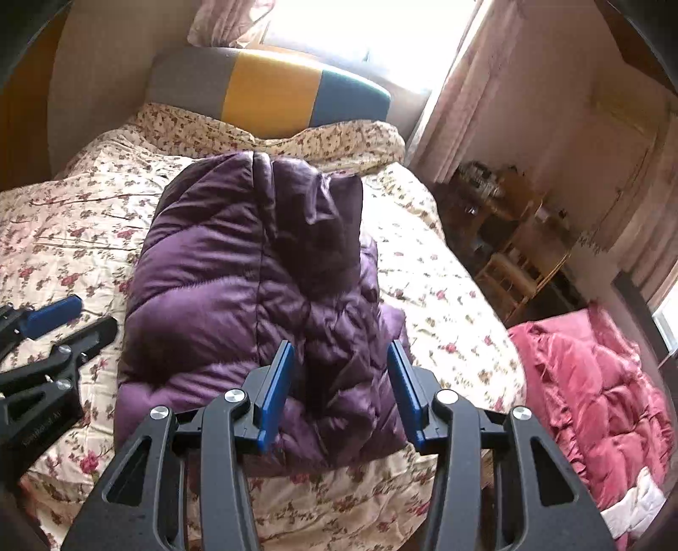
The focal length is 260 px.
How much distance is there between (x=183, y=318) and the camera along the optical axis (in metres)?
0.145

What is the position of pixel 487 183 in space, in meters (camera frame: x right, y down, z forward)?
(1.049, -0.707, 1.514)

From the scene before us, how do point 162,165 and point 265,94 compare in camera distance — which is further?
point 265,94

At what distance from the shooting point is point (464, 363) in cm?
33.3

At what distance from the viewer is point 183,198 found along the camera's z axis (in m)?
0.210

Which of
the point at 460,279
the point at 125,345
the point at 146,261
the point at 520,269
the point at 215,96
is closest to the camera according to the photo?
the point at 125,345

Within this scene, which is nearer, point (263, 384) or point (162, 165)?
point (263, 384)

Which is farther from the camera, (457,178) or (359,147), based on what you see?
(457,178)

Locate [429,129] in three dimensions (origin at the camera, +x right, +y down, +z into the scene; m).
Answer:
(0.501, -0.846, 1.186)

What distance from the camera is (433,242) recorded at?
1.908 ft

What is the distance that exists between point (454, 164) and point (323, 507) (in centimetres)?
168.6

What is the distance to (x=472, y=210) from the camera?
1485 millimetres

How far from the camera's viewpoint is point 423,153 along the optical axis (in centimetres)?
131.4

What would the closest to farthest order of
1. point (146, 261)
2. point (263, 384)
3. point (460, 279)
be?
point (263, 384) → point (146, 261) → point (460, 279)

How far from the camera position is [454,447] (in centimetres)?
5.1

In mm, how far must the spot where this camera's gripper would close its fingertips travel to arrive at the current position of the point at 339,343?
32

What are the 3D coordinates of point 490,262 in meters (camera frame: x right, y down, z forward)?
(0.889, -0.126, 1.342)

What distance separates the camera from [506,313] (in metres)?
1.296

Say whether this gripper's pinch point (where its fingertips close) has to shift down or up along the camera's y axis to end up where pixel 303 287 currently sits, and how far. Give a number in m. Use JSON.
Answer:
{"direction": "up", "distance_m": 0.034}

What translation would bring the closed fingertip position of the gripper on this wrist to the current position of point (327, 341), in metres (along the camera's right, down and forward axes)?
(-0.008, 0.000, 0.033)

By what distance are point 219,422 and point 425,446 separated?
0.192 ft

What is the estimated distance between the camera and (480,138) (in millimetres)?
1477

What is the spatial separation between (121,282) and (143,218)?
145mm

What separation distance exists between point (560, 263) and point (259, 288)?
1.791 metres

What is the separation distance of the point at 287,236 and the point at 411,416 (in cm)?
15.5

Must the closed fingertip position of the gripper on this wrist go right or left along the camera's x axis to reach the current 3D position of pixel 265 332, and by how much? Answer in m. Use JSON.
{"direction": "left", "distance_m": 0.048}

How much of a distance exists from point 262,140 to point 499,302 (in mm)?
1474
